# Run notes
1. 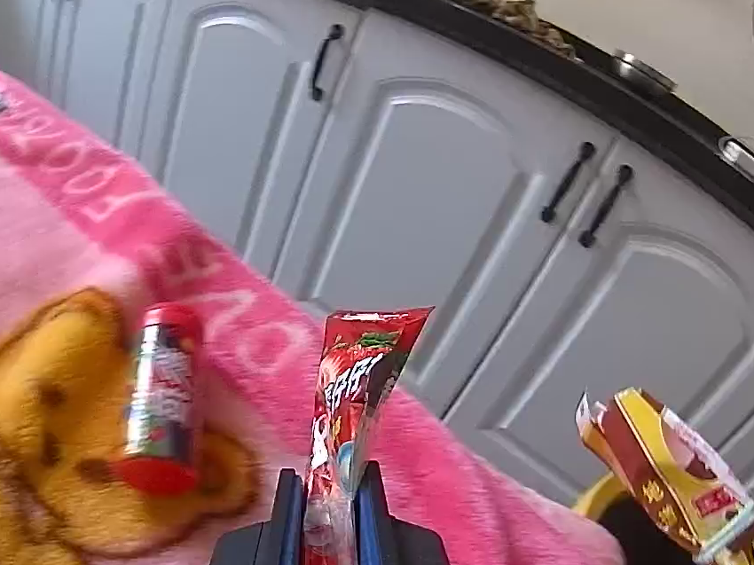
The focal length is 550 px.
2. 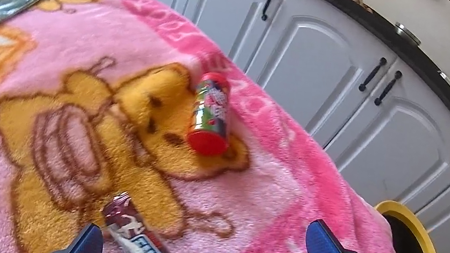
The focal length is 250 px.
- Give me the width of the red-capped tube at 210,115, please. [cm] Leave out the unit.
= 3.0
